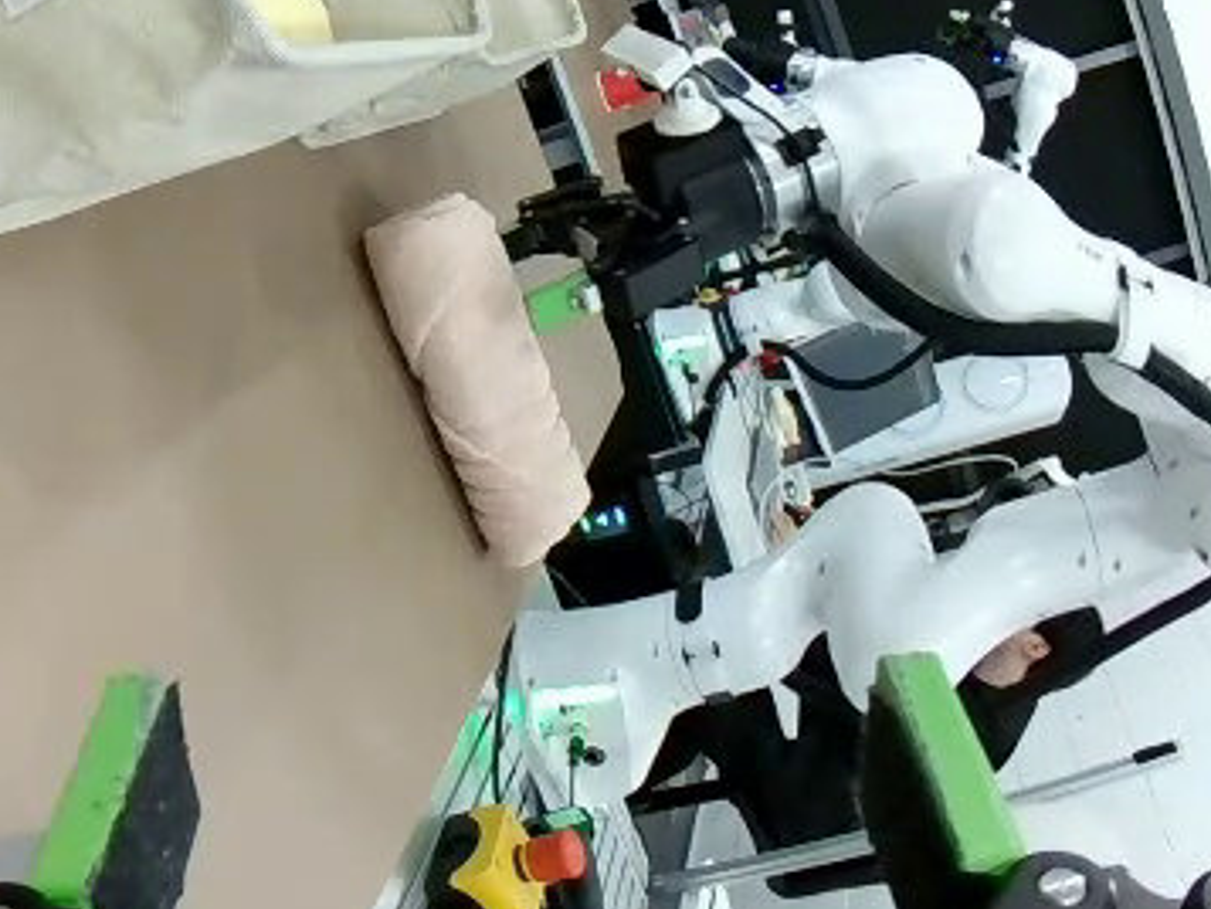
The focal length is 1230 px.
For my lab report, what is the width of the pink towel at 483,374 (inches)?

3.0 in

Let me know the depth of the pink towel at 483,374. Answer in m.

0.688 m

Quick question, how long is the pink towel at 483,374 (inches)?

8.4 in

